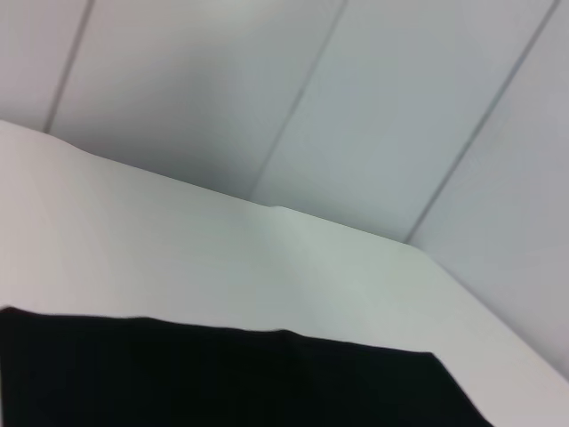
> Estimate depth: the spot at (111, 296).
49.1 cm.
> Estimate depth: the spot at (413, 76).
93.5 cm.
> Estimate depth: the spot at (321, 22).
82.6 cm.
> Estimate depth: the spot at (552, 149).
92.5 cm.
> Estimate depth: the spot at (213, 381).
45.1 cm.
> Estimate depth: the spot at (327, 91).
88.7 cm.
